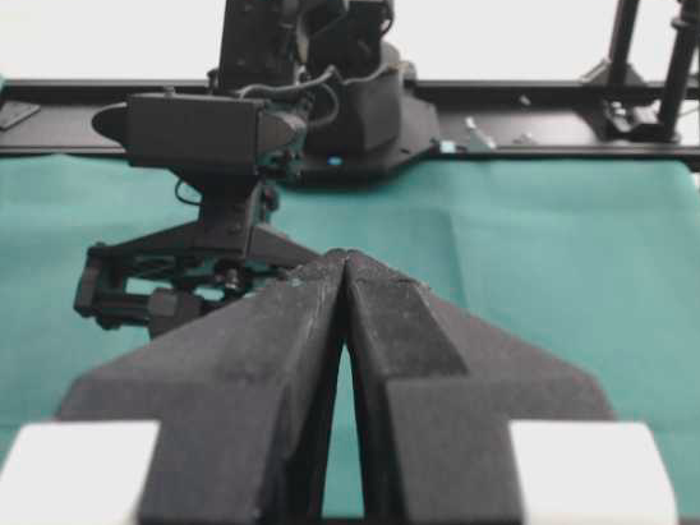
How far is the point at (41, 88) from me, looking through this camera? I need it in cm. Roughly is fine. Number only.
79
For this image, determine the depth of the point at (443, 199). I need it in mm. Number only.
658
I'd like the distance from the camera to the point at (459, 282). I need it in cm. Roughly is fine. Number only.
57
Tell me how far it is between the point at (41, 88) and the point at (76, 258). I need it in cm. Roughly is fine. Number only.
29
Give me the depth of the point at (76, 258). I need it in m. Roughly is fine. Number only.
0.58
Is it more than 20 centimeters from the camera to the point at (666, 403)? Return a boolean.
True
